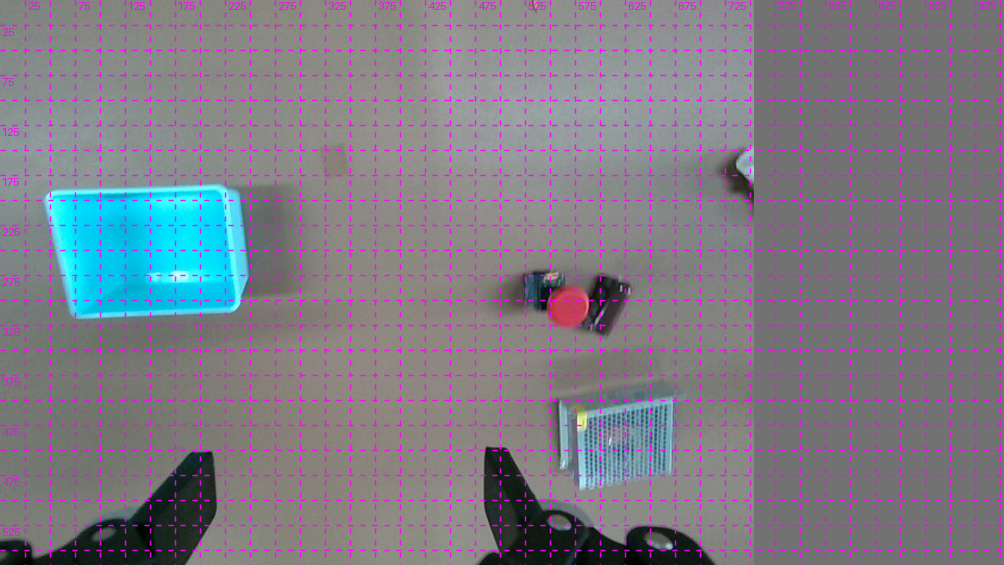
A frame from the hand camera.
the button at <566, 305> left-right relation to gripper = right
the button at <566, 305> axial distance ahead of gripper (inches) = 9.9
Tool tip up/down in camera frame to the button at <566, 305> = up
